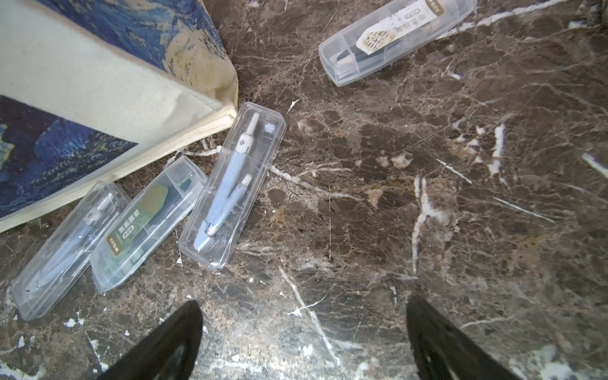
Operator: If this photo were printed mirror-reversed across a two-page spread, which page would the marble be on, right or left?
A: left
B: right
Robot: A
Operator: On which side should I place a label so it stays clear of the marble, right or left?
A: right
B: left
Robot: B
